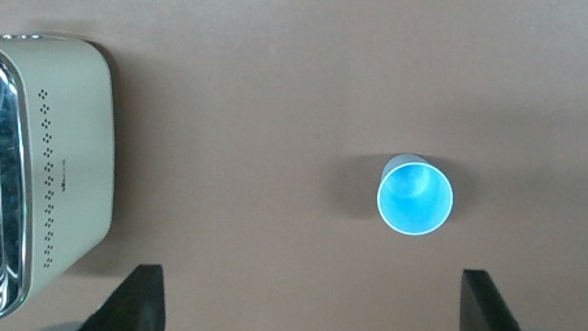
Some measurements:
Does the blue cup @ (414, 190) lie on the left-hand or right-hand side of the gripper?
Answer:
Right.
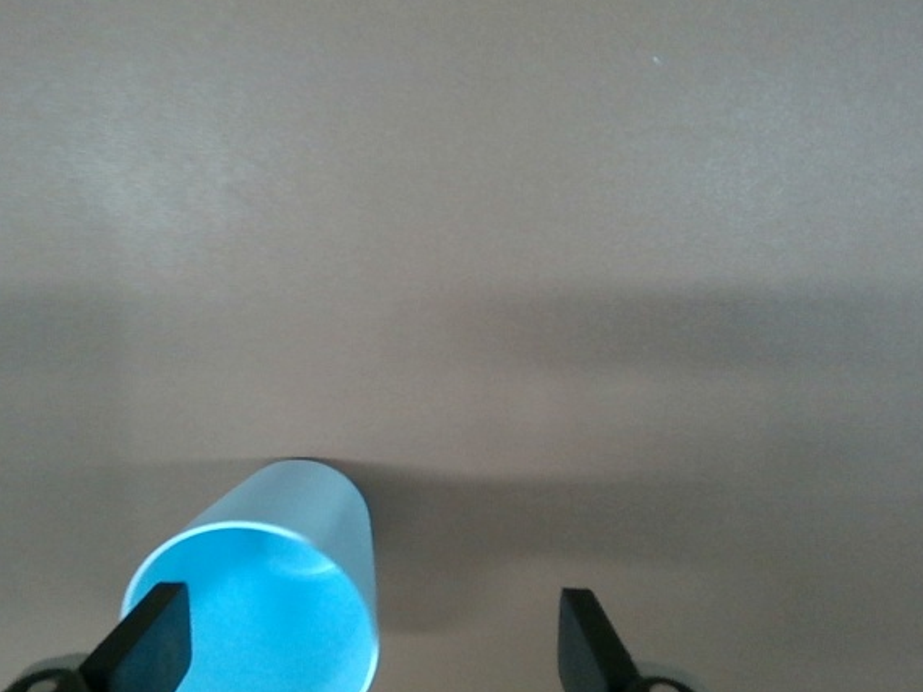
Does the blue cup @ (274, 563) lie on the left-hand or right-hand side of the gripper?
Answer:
Left.
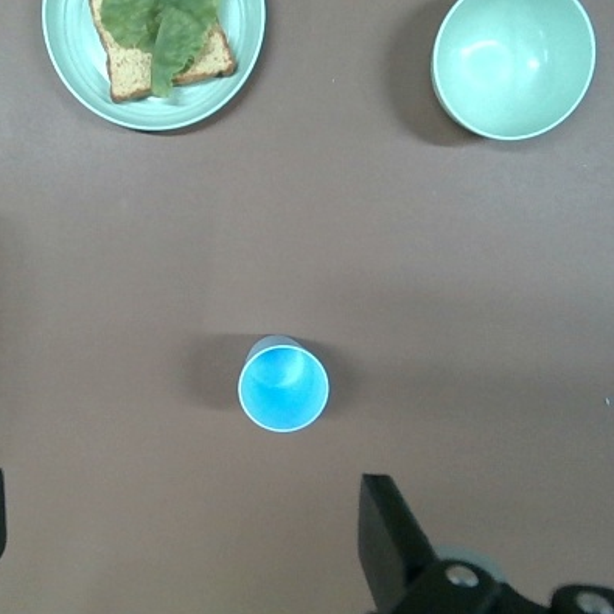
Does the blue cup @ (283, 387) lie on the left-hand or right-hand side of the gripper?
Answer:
Right.
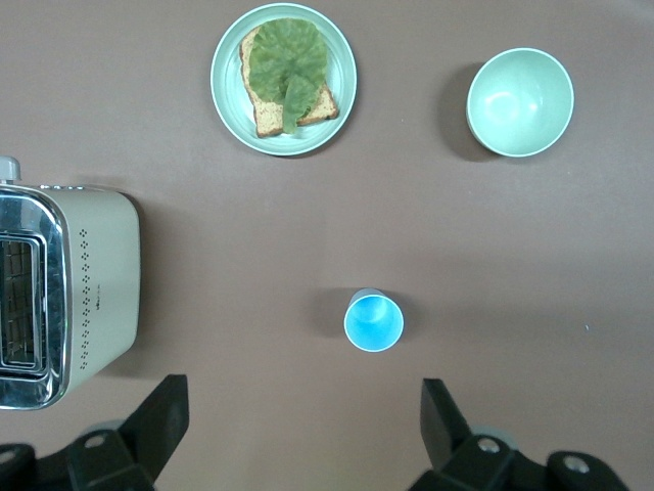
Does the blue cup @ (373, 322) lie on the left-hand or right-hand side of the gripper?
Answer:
Right.
